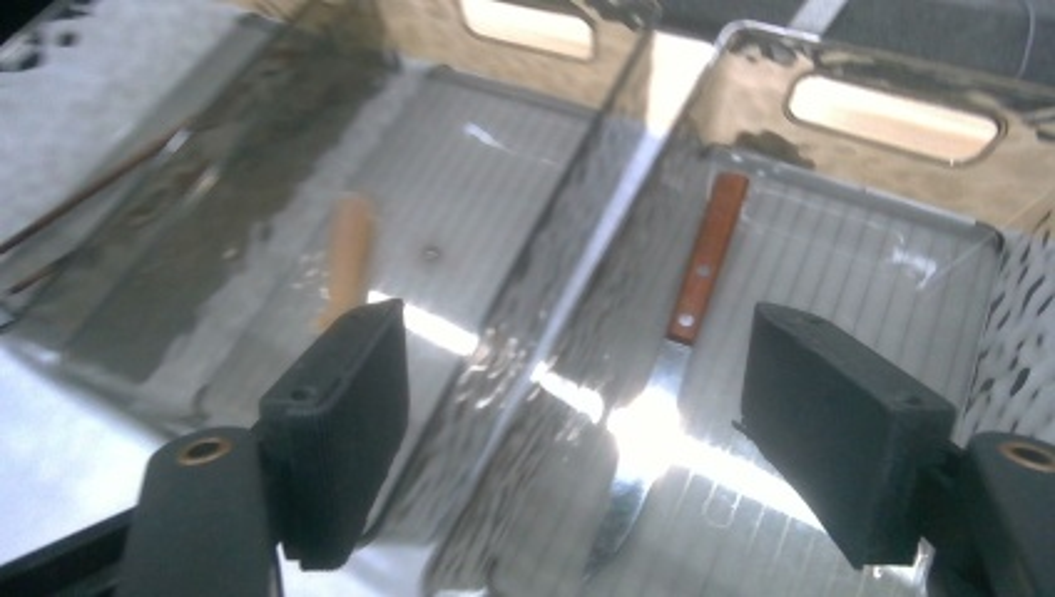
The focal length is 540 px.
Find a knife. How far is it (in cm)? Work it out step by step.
Position in the image: (643, 424)
Edge pixels: (601, 567), (714, 180)
Size in pixels = √((714 − 601)² + (567 − 180)²) = 403 px
Physical size ≈ 19.5 cm
Depth = focal length × physical size / size in pixels = 540 × 19.5 / 403 = 26.1 cm
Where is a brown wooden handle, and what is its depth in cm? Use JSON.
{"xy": [730, 182], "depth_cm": 27.7}
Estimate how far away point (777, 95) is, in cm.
26.1
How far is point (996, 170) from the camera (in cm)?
23.5
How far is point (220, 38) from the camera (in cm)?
40.1
